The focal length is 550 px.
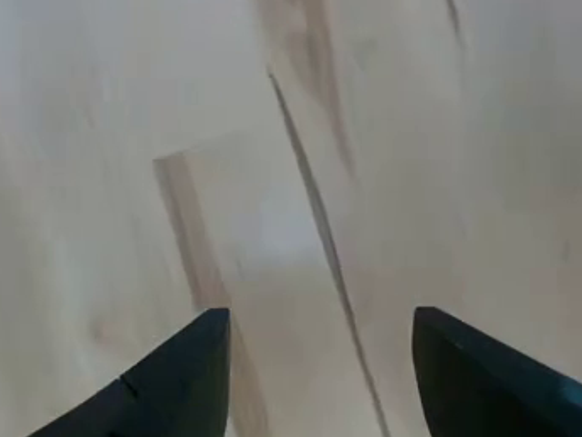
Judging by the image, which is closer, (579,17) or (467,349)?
(467,349)

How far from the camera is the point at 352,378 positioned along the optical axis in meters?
0.163

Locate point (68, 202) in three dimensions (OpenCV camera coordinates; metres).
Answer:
(-0.073, -0.005, 0.177)

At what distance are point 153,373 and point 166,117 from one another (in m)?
0.115

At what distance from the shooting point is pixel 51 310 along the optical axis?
177mm

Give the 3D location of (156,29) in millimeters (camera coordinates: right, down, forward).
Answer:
(-43, -60, 176)

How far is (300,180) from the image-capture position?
0.167 metres

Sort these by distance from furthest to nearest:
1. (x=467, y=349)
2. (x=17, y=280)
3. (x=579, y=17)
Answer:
1. (x=17, y=280)
2. (x=579, y=17)
3. (x=467, y=349)

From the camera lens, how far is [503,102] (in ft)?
0.524

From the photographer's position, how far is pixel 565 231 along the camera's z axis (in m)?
0.156

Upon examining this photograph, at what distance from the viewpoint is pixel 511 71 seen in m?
0.160

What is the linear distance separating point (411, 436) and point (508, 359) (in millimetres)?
92

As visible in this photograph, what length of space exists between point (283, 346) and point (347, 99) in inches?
3.04

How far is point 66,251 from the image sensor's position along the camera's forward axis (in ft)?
0.580

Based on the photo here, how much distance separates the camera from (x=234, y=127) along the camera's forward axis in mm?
171

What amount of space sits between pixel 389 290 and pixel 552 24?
8.9 cm

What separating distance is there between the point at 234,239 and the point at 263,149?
0.095ft

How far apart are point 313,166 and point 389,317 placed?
51 millimetres

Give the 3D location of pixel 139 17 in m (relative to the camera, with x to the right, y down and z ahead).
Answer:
(-0.048, -0.064, 0.177)

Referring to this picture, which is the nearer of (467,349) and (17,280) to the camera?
(467,349)

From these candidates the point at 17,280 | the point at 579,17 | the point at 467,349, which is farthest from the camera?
the point at 17,280

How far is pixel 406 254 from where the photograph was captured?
162 mm

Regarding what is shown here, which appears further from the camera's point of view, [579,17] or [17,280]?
[17,280]
